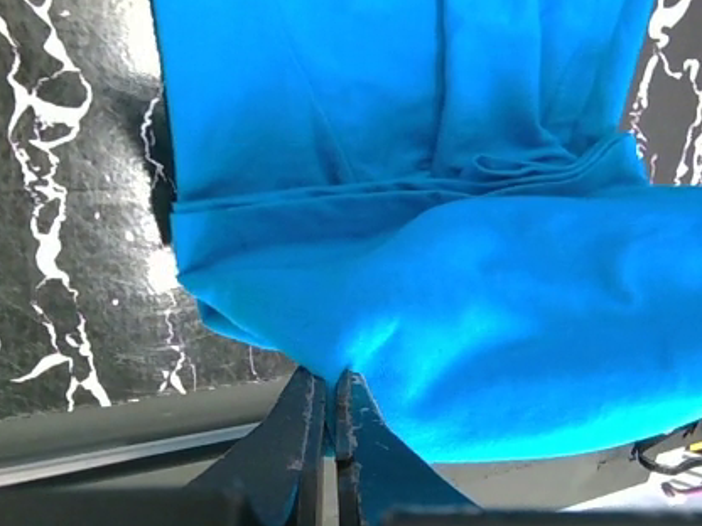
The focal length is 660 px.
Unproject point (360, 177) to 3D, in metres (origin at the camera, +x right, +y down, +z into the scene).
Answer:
(0.004, -0.036, 0.281)

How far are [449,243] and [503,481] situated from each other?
291 mm

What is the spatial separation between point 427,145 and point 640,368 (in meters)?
0.14

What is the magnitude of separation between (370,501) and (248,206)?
0.20 metres

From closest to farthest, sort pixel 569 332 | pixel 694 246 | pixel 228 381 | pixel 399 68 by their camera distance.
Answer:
pixel 569 332 < pixel 694 246 < pixel 399 68 < pixel 228 381

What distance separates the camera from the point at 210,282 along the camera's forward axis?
10.07 inches

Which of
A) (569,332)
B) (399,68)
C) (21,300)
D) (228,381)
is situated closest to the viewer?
(569,332)

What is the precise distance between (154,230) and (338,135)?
3.31 inches

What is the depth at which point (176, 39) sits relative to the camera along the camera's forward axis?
0.773 feet

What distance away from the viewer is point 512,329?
184 millimetres

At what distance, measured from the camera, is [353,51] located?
10.38 inches

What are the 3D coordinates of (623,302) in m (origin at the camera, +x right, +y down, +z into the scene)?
(0.084, 0.012, 0.203)

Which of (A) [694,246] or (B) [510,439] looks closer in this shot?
(B) [510,439]

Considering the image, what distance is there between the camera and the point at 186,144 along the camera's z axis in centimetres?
25.0

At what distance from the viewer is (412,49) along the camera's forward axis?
0.27 meters

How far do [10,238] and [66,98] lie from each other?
5.7 centimetres

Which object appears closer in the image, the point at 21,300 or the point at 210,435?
the point at 21,300

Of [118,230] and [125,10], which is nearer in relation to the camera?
[125,10]

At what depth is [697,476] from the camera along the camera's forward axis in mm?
547

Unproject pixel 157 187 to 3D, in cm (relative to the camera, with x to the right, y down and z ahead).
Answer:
(-7.6, -2.9, 25.8)

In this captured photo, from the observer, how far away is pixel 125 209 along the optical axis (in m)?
0.26

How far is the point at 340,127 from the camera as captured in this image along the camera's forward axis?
0.27 m
